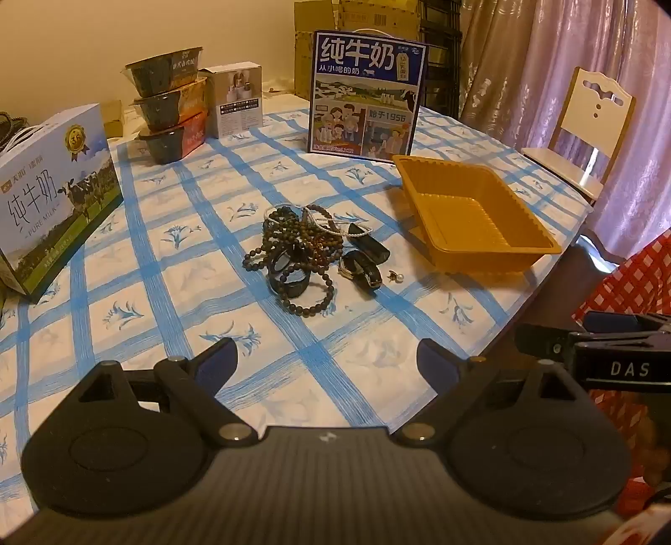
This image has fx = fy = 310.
Where along the depth axis is the wristwatch at x=360, y=268, counting from the camera (cm)?
Close to 38.6 cm.
How much deeper does the tall blue milk carton at x=365, y=92 sit in the image than the small pearl earring at x=396, y=277 (cm)?
17.7 cm, approximately.
From this vantage point, how far off is the small white box at x=238, y=100 (cm)?
Depth: 69.6 cm.
Is the gold plastic tray at x=474, y=218 less than 110 cm away from where the picture was taken?
yes
the spot at pixel x=580, y=213 further from lens than the counter at x=176, y=268
yes
Quick one: depth of the spot at pixel x=289, y=310 (cm)?
The depth is 34.6 cm.
